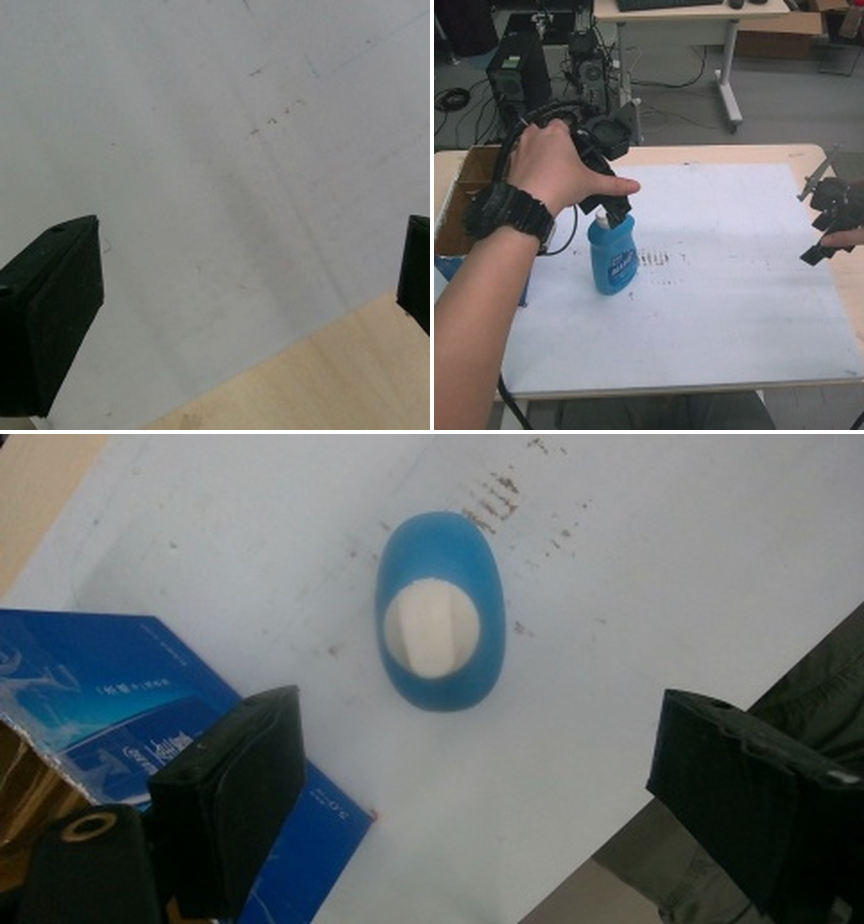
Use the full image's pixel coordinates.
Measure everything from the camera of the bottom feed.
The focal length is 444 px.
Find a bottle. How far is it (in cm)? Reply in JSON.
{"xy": [439, 613], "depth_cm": 14.2}
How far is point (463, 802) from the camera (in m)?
0.350
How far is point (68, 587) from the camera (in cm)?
36.8
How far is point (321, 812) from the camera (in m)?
0.314
